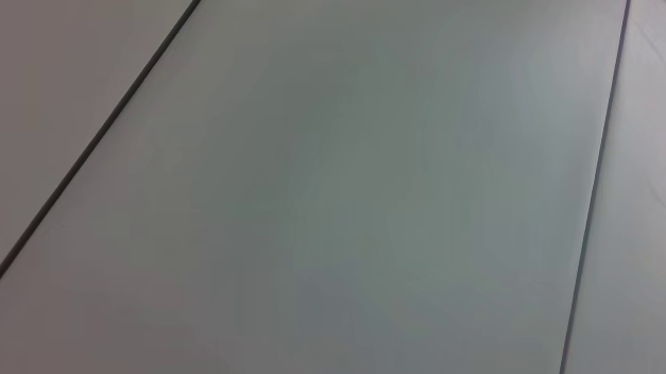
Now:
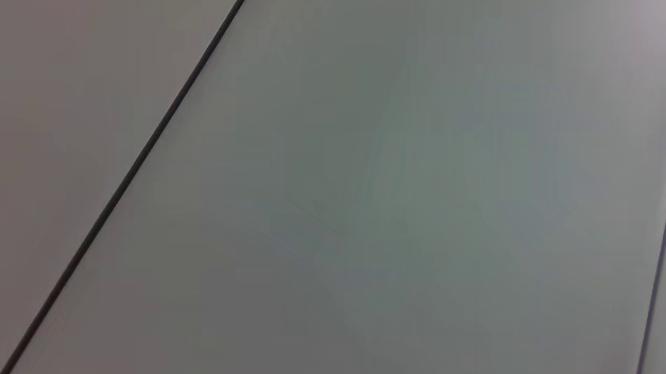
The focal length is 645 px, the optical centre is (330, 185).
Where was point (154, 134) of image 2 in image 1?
[59, 190]
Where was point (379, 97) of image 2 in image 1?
[299, 155]
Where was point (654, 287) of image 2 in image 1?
[566, 345]
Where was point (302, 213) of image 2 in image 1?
[215, 273]
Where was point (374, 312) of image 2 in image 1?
out of view
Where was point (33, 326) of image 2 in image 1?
out of view
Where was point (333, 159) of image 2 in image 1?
[249, 218]
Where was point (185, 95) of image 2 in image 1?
[95, 149]
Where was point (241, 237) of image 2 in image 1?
[149, 299]
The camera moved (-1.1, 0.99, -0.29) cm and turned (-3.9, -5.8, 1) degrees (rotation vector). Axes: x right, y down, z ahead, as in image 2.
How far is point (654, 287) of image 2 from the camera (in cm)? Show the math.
Same point in image 1: (566, 345)
Lens distortion: small
With the camera's turn undone = (566, 345) rotated by (3.9, 5.8, -1) degrees = (642, 300)
Disparity in y = 300 − 287 = 13 px
Pixels from centre = 300 − 185 = 115 px
Depth = (focal length × move down − pixels from centre × move ahead) ÷ disparity = (645 × 0.99 − 115 × (-0.29)) ÷ 13 = (638.55 − (-33.35)) ÷ 13 = 671.9 ÷ 13 = 51.7 cm
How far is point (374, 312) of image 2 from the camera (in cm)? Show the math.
Same point in image 1: out of view, so can't triangulate
Depth by eye ≈ 41.0 cm
